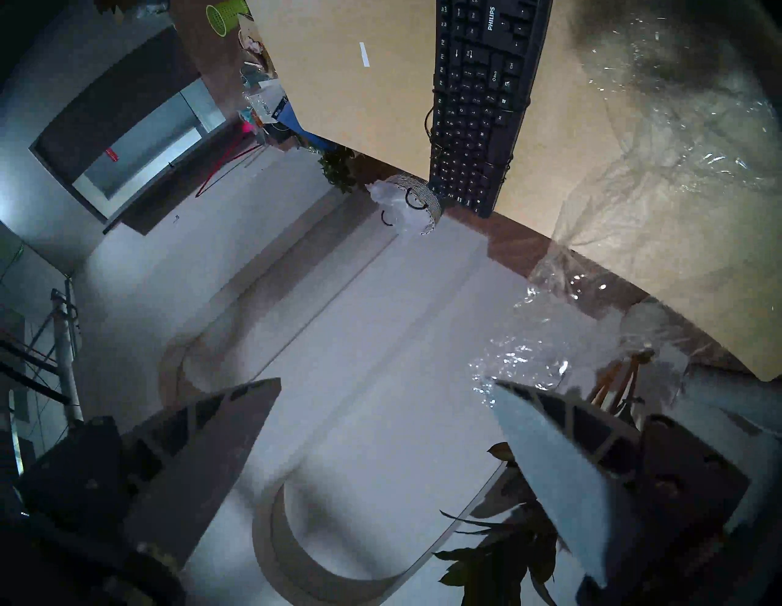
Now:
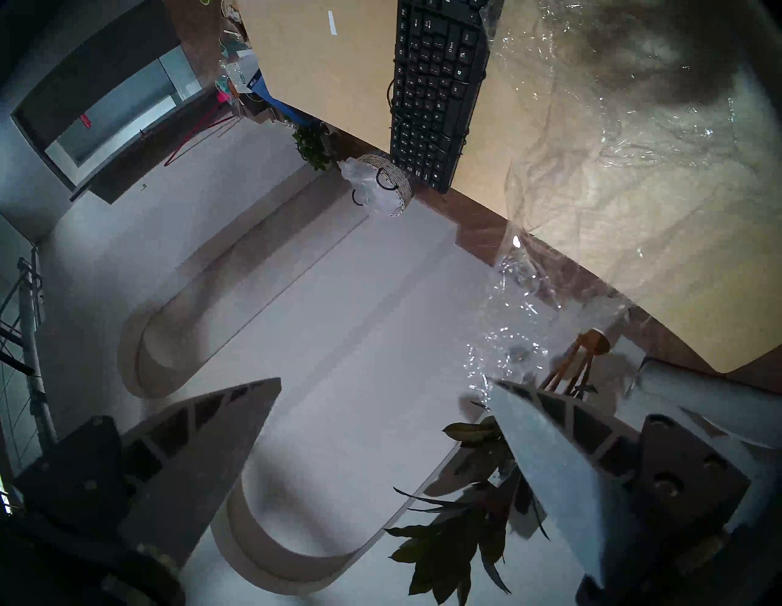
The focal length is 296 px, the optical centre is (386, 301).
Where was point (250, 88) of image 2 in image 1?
[274, 118]
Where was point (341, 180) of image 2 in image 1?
[369, 202]
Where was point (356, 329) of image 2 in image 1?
[392, 349]
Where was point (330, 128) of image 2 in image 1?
[355, 152]
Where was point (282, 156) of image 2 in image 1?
[309, 182]
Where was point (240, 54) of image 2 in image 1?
[262, 85]
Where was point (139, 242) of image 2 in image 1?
[175, 272]
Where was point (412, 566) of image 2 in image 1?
[461, 589]
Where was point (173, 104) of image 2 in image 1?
[198, 136]
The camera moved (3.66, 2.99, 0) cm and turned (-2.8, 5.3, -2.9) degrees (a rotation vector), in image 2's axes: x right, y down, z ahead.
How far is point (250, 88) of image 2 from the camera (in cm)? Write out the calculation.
In image 1: (274, 118)
Lens distortion: too large to triangulate
Depth ≈ 168.9 cm
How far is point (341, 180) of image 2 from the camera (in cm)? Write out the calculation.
In image 1: (369, 202)
Lens distortion: small
Corrected for the turn = (369, 202) rotated by (2.8, -5.3, 2.9) degrees = (346, 183)
Disparity in x = 346 - 341 = 5 px, too small to triangulate
Depth ≈ 241.9 cm
